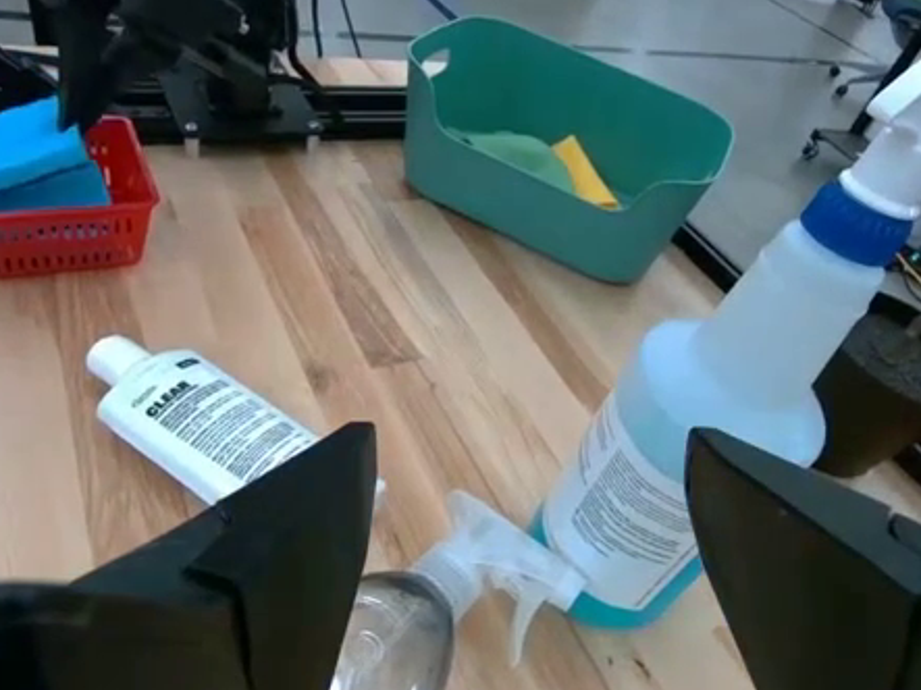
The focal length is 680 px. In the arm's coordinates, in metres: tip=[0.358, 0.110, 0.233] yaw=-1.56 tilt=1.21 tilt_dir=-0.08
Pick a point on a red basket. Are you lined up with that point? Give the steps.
Red basket: at (32, 244)
Going straight down, the gripper lands: below the picture
Offset right in the picture ≈ -0.242 m
Offset up in the picture ≈ 0.281 m
Picture right, in the arm's axes = (cos(yaw), sin(yaw)) = (cos(-1.56), sin(-1.56)) = (0.011, -1.000)
Picture up, in the arm's axes = (-sin(yaw), cos(yaw)) = (1.000, 0.011)
Move = offset right × picture right + offset up × picture up = -0.242 × (0.011, -1.000) + 0.281 × (1.000, 0.011) = (0.278, 0.245) m
Goal = tip + move = (0.358, 0.110) + (0.278, 0.245) = (0.636, 0.355) m
Length of the move = √(0.278² + 0.245²) = 0.371 m
Lined up (within 0.02 m)? 0.371 ≥ 0.02, so no
